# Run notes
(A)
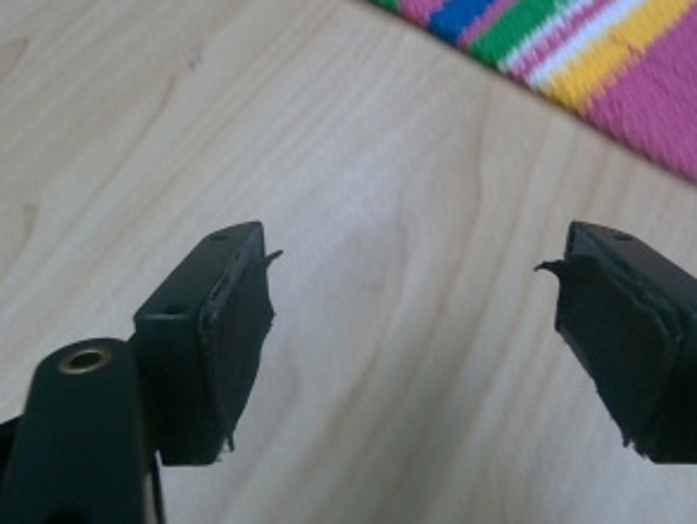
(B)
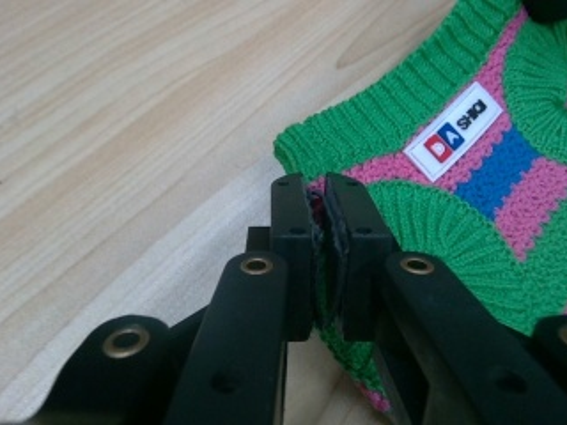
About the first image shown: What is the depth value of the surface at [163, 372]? 7.6 centimeters
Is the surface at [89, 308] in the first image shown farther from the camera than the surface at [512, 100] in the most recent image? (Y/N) Y
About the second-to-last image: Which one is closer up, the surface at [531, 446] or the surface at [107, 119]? the surface at [531, 446]
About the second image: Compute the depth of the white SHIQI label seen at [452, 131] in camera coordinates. 12.0 centimeters
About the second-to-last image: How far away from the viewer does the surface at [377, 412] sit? 13.3 centimeters
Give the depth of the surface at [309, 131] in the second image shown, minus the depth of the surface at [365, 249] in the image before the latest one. -3.7 centimeters
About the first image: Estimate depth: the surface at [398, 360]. 13.9 centimeters
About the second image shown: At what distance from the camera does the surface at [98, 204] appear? 13.6 centimeters
